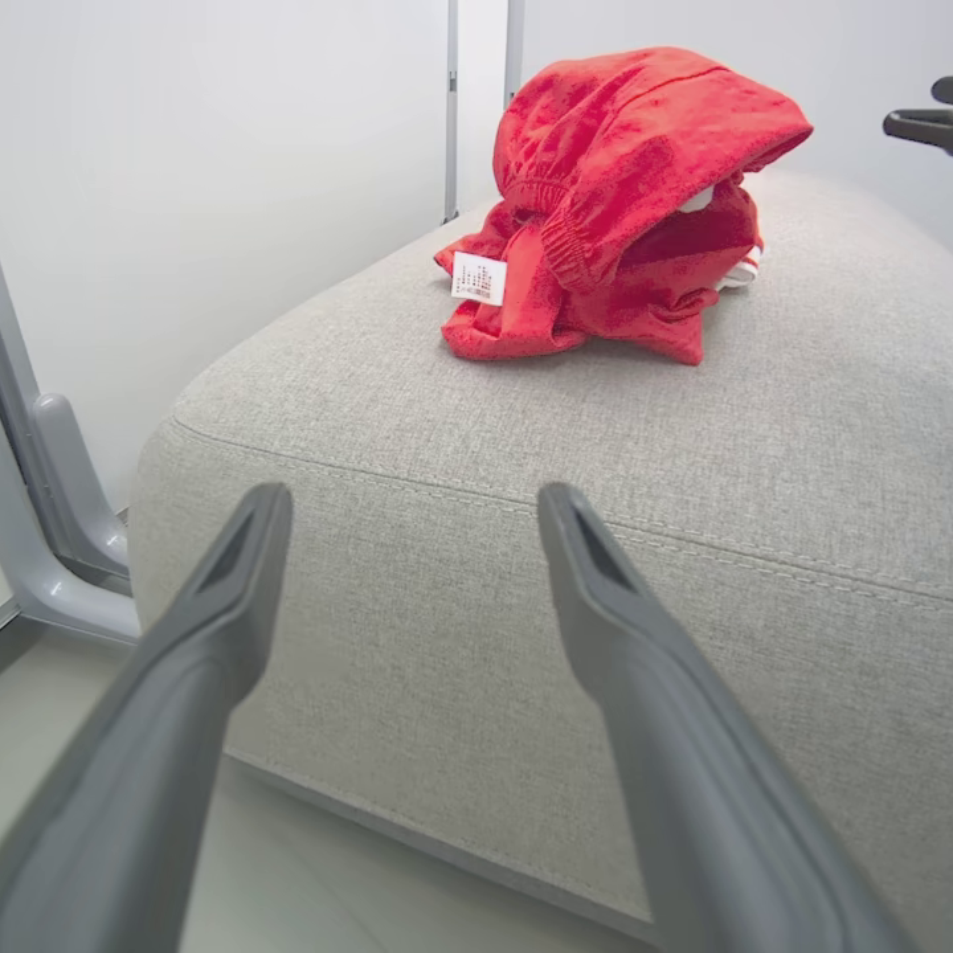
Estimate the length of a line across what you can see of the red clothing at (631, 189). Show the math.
True size ≈ 15.1 cm
Opposite edges: (554, 352), (696, 54)
Size in pixels = √((696 − 554)² + (352 − 54)²) = 330 px
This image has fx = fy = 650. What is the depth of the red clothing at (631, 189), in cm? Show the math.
Depth = focal length × true size ÷ size in pixels = 650 × 15.1 ÷ 330 = 29.7 cm
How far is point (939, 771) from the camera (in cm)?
22.6
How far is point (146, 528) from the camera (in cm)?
36.6
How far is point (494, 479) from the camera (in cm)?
28.6
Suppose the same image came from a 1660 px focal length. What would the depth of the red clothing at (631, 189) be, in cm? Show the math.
Depth = focal length × true size ÷ size in pixels = 1660 × 15.1 ÷ 330 = 76.0 cm
